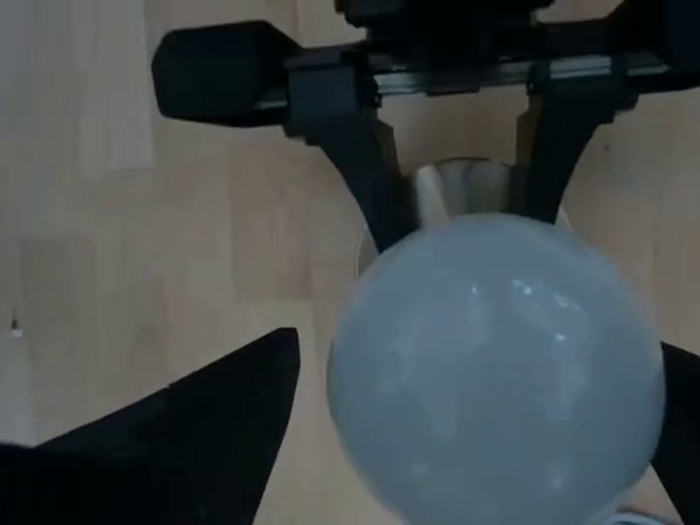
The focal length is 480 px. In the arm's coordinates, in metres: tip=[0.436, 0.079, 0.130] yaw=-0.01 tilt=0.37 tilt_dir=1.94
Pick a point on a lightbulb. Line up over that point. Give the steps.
Lightbulb: at (498, 374)
Where the gripper would land: (454, 345)
Gap right in the picture ≈ 0.009 m
Gap up in the picture ≈ 0.001 m
Picture right, in the arm's axes = (cos(yaw), sin(yaw)) = (cos(-0.01), sin(-0.01)) = (1.000, -0.010)
Picture up, in the arm's axes = (-sin(yaw), cos(yaw)) = (0.010, 1.000)
Move = gap right × picture right + gap up × picture up = 0.009 × (1.000, -0.010) + 0.001 × (0.010, 1.000) = (0.009, 0.001) m
New position = tip + move = (0.436, 0.079) + (0.009, 0.001) = (0.445, 0.080) m
Distance to move = √(0.009² + 0.001²) = 0.009 m
Lined up already (within 0.02 m)? 0.009 < 0.02, so yes
